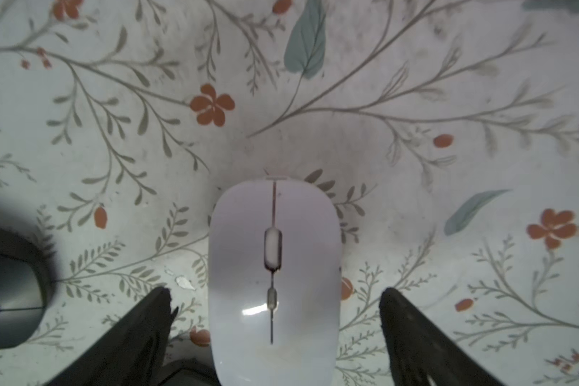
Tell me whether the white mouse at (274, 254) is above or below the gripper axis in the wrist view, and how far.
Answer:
up 0.7 inches
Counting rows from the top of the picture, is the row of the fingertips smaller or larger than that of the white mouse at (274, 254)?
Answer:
larger
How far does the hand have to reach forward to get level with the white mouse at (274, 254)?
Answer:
0.3 inches
